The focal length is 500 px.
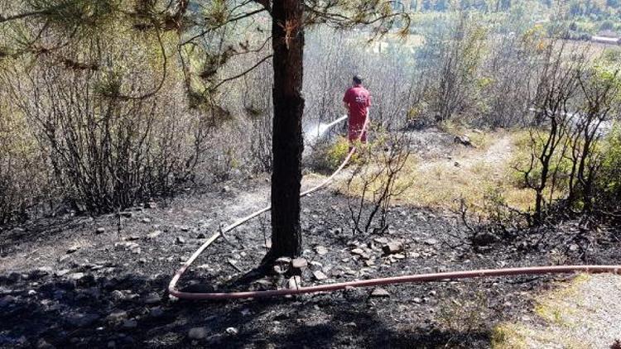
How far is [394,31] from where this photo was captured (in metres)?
3.63

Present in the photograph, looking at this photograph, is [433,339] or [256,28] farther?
[256,28]

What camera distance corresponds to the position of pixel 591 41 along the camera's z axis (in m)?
10.9

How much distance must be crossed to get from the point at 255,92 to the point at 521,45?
8.27m

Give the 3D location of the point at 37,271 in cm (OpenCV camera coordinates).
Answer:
(-238, 85, 432)

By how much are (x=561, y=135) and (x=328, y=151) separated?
13.9 ft

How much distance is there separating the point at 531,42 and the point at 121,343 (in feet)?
42.5

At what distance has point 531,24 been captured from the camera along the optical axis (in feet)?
55.8

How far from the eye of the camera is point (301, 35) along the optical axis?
3.39 m

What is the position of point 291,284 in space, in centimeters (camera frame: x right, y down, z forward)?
(-14, 79, 353)

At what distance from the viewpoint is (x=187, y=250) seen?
4578mm

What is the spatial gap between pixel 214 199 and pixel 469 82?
7.88 m

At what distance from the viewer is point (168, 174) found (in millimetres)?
7027

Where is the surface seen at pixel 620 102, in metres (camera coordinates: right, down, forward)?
(3.99, -0.93, 6.38)

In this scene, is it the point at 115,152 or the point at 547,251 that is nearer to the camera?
the point at 547,251

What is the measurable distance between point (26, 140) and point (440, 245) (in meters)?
5.46

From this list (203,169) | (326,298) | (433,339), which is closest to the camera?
(433,339)

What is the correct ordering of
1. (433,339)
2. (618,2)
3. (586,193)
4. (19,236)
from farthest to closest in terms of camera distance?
(618,2)
(19,236)
(586,193)
(433,339)

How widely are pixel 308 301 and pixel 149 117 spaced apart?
13.0 ft

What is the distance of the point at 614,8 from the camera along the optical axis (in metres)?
32.1

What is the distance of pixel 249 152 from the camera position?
921 cm

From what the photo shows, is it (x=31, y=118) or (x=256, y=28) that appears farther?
(x=31, y=118)

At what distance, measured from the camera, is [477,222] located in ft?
18.3
